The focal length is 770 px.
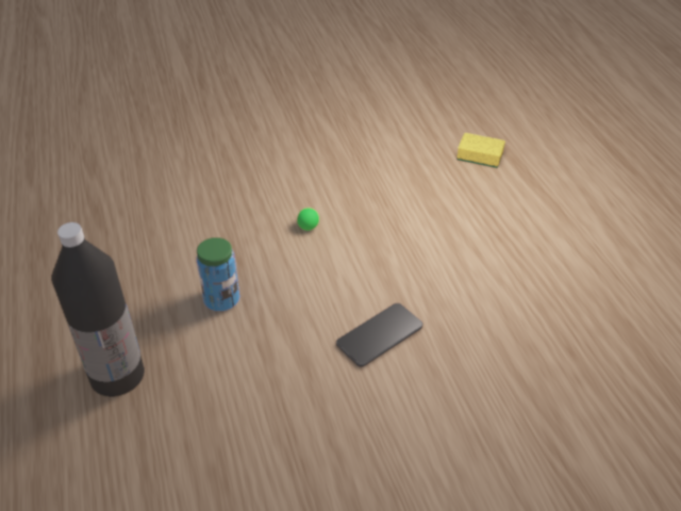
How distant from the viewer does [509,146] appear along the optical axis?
164.9 centimetres

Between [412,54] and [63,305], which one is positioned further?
[412,54]

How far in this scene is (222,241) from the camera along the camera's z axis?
125.5 centimetres

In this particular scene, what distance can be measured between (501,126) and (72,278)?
104.1cm

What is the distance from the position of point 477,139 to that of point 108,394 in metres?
0.90

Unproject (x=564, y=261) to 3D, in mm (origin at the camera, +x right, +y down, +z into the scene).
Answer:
(403, 11, 1399)

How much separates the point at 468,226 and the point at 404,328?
11.62 inches

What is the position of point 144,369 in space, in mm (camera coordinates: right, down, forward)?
(-314, 183, 1213)

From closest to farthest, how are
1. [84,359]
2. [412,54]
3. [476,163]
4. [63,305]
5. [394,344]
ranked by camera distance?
[63,305] → [84,359] → [394,344] → [476,163] → [412,54]

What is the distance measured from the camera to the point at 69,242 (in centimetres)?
99.1

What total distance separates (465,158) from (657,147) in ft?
1.35

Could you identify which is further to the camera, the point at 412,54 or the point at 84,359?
the point at 412,54

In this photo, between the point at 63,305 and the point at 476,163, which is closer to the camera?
the point at 63,305

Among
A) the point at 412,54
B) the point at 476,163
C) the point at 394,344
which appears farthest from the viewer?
the point at 412,54

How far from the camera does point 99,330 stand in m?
1.07

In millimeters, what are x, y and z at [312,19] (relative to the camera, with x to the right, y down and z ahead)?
(-76, -634, 2062)

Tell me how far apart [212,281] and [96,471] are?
34.3 cm

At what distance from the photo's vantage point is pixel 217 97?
5.875ft

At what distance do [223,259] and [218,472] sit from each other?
1.096 feet

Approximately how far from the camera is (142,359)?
3.957 feet

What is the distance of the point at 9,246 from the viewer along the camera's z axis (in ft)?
4.68

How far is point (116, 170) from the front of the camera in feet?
5.22

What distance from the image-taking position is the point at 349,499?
41.79 inches
